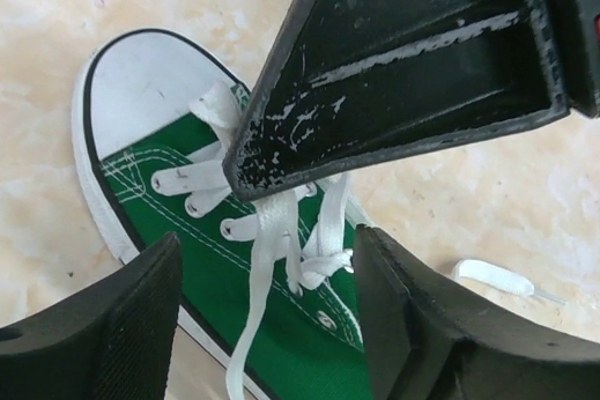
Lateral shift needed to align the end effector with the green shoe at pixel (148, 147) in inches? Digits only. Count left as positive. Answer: 2.0
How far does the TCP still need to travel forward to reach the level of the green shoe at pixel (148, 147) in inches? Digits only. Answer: 2.3
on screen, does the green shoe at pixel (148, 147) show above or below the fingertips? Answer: above
